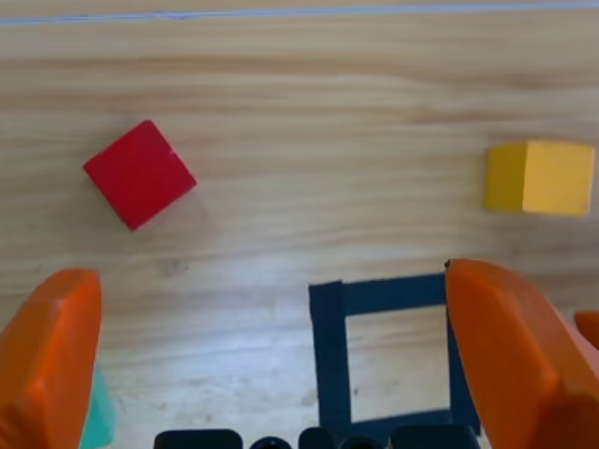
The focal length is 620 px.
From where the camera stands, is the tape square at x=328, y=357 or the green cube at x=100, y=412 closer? the green cube
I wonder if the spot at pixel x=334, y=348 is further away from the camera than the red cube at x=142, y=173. yes
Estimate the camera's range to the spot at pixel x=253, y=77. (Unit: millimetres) 345 mm
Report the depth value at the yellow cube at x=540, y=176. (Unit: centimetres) 34.3 cm
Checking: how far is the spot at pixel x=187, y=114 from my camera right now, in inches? 13.2 in
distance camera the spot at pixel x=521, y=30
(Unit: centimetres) 38.2 cm
